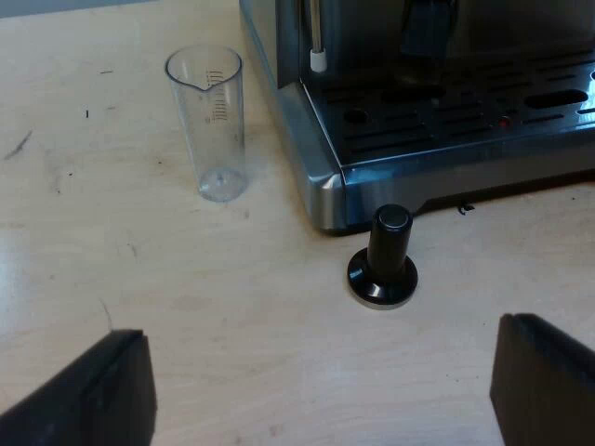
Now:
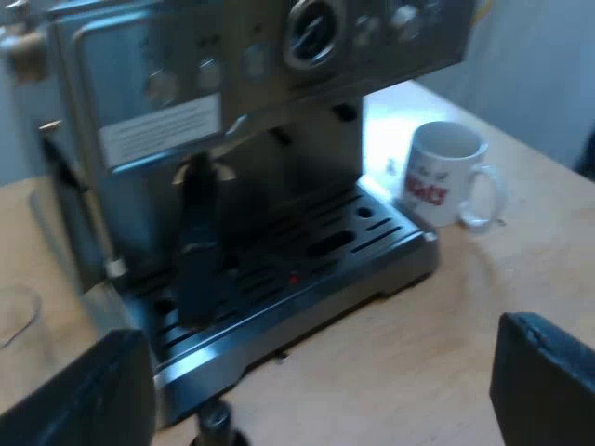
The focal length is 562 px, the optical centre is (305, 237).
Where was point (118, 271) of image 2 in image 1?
[319, 66]
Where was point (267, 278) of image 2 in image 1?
[472, 116]
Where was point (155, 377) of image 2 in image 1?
[333, 176]
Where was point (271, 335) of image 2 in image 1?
[464, 175]
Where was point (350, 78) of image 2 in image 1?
out of view
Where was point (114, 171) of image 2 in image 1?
out of view
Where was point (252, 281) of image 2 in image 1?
[455, 115]
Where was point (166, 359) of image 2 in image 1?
[347, 162]
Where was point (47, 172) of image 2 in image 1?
out of view
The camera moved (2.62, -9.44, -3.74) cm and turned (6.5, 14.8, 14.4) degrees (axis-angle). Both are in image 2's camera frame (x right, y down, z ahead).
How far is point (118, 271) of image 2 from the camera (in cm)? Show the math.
Match in image 1: (319, 66)
Lens distortion: small
With the camera's turn undone = (319, 66) rotated by (-6.5, -14.8, -14.4) degrees = (138, 149)
Parallax in y = 149 − 271 = -122 px
Pixels from centre = 149 − 237 = -88 px
Depth = (focal length × move down − pixels from centre × move ahead) ÷ parallax = (562 × (-9.44) − (-88) × (-3.74)) ÷ (-122) = (-5305.28 − 329.12) ÷ (-122) = -5634.4 ÷ (-122) = 46.2 cm
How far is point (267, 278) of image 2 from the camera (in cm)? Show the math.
Match in image 1: (472, 116)
Lens distortion: small
With the camera's turn undone = (472, 116) rotated by (-6.5, -14.8, -14.4) degrees = (296, 166)
Parallax in y = 166 − 278 = -112 px
Pixels from centre = 166 − 237 = -71 px
Depth = (focal length × move down − pixels from centre × move ahead) ÷ parallax = (562 × (-9.44) − (-71) × (-3.74)) ÷ (-112) = (-5305.28 − 265.54) ÷ (-112) = -5570.82 ÷ (-112) = 49.7 cm
